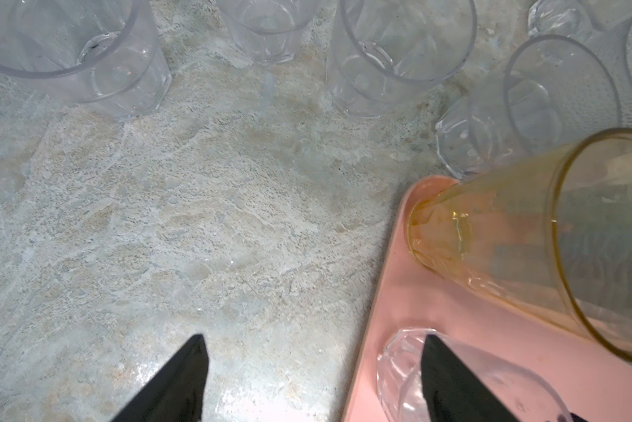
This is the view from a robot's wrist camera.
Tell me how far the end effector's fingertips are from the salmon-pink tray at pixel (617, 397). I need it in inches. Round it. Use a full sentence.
From the fingertips, the distance to the salmon-pink tray at pixel (617, 397) comes to 13 in.
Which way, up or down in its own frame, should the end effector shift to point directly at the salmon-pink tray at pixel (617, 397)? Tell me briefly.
You'd move down.
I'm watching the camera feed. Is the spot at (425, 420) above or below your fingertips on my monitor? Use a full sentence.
The spot at (425, 420) appears below the fingertips in the image.
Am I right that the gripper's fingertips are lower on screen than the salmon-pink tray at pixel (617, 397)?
No.
